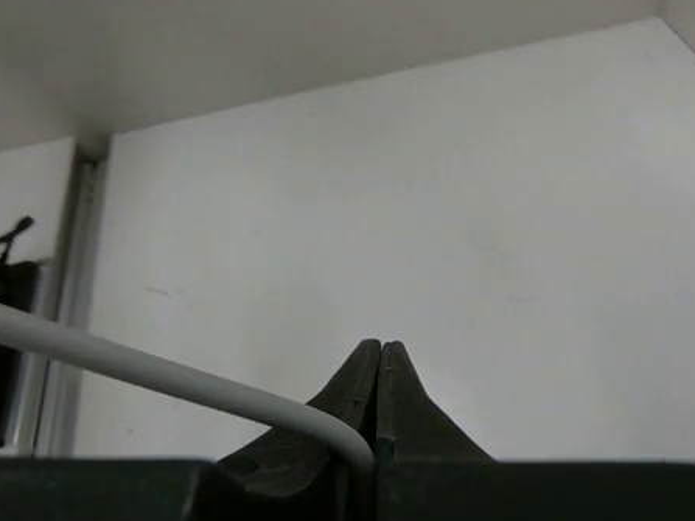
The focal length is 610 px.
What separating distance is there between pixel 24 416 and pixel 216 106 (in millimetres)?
411

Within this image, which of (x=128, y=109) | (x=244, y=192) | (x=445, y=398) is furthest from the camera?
(x=128, y=109)

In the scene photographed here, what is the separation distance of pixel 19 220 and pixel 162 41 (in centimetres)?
24.5

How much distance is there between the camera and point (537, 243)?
548 mm

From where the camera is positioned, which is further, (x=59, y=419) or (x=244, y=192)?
(x=244, y=192)

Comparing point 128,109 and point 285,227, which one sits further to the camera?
point 128,109

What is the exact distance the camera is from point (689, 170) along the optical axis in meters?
0.573

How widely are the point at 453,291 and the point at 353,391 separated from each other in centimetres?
43.4

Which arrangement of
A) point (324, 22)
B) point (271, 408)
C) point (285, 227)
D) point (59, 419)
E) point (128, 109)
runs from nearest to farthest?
1. point (271, 408)
2. point (59, 419)
3. point (285, 227)
4. point (324, 22)
5. point (128, 109)

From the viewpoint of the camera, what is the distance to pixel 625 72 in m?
0.682

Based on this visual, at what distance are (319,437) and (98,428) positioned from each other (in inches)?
18.74

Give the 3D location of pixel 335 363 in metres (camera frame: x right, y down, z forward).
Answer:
(-0.009, 0.085, 0.505)

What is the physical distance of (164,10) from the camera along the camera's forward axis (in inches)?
26.40

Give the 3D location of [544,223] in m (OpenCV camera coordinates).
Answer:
(0.186, -0.035, 0.561)

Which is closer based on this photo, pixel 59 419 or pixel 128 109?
pixel 59 419

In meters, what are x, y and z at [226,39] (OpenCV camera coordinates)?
(-0.134, -0.247, 0.703)

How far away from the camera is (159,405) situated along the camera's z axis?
0.509 meters

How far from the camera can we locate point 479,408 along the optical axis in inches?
18.05

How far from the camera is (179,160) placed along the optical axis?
703 mm

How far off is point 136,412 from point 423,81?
0.480 m

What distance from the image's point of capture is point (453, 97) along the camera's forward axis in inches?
27.55

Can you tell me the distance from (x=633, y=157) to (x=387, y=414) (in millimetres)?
590

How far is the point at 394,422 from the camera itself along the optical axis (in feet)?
0.298
